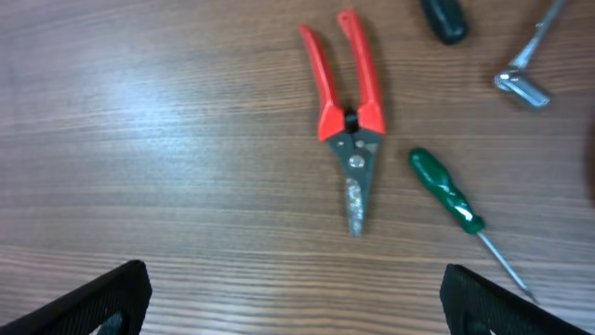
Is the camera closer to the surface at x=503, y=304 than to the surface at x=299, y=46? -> Yes.
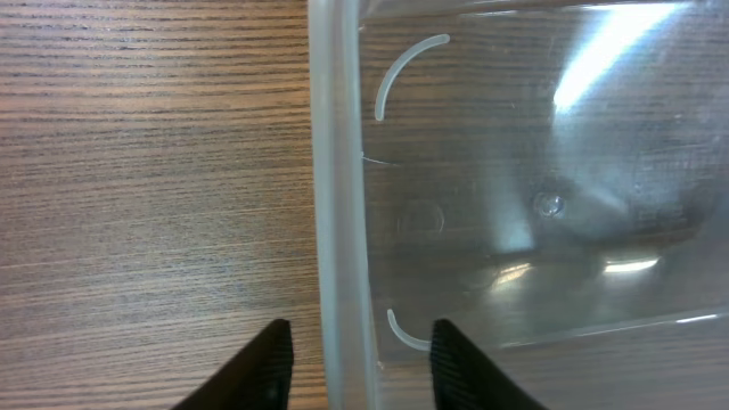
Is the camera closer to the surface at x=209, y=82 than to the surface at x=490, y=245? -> Yes.
